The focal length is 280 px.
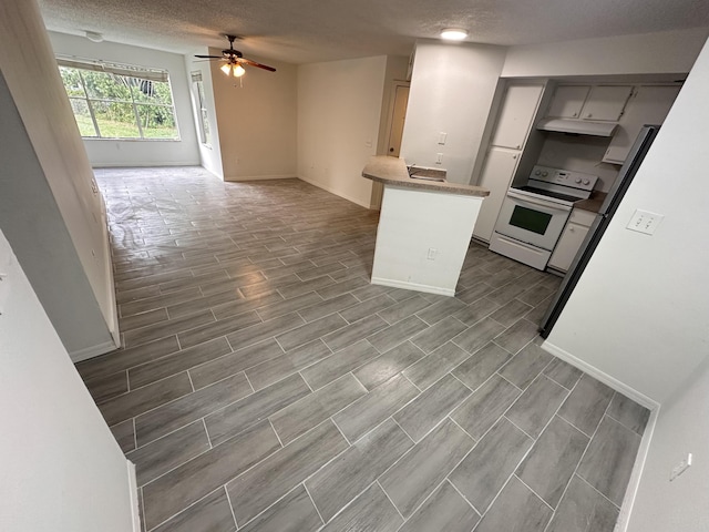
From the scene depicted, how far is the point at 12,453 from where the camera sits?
0.55 m

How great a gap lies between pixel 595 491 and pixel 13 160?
3.18m

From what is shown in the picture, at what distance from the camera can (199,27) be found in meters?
3.57

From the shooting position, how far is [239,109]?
5715 millimetres

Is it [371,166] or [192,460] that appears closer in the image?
[192,460]

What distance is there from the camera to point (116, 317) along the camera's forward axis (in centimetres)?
211

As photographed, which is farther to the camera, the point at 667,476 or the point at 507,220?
the point at 507,220

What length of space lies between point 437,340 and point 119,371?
2.16 m

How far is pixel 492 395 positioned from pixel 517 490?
21.2 inches

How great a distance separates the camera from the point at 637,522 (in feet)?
3.91

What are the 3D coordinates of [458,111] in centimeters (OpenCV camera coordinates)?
(126, -188, 344)

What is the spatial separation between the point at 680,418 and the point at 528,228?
8.18 feet

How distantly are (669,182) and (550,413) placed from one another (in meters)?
1.52

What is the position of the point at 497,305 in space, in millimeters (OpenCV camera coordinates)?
(1401, 384, 2762)

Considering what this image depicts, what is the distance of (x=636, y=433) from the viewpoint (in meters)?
1.68

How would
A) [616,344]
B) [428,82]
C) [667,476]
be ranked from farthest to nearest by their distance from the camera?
[428,82], [616,344], [667,476]

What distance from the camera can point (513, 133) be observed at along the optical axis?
349cm

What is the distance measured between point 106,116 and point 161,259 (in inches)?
217

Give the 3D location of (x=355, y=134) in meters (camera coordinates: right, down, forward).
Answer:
(0.01, -2.39, 5.15)

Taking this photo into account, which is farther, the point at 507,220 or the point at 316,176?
the point at 316,176

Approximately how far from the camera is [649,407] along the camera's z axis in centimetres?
185

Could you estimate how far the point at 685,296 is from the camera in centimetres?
165

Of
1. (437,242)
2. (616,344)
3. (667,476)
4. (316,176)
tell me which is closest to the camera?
(667,476)
